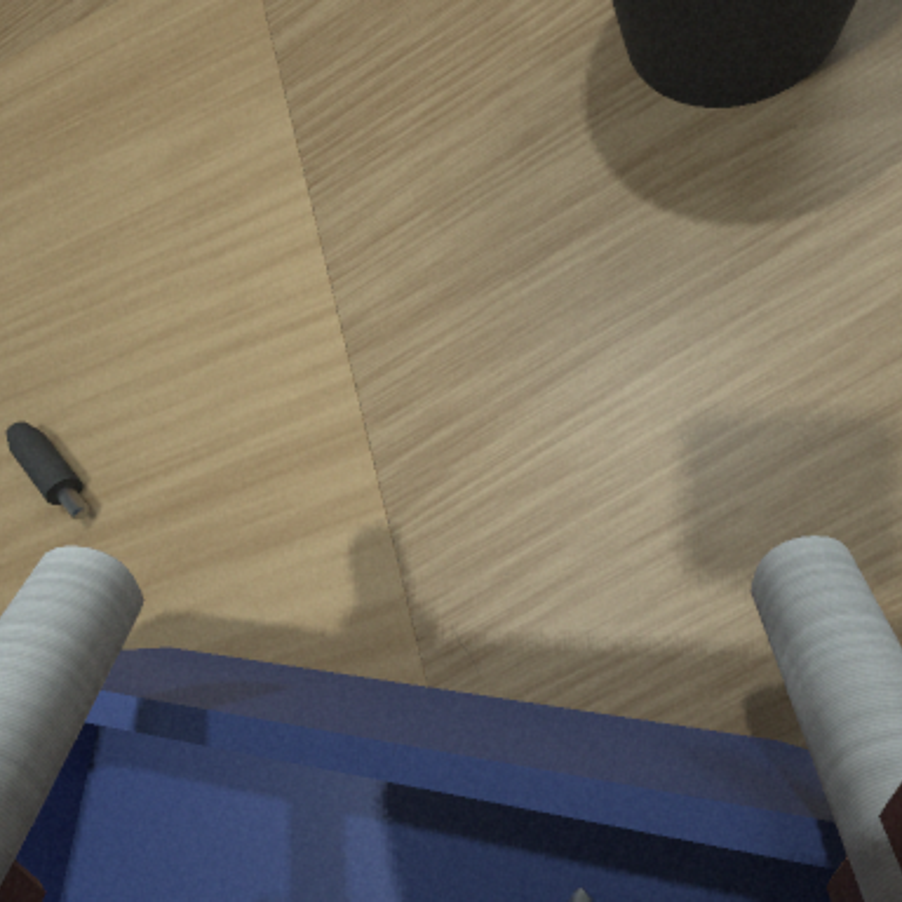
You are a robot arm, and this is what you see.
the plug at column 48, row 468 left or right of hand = left
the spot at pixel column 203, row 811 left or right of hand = left
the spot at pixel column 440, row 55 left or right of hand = left
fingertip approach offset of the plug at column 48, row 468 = 3.6 inches
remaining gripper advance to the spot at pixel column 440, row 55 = 7.3 inches
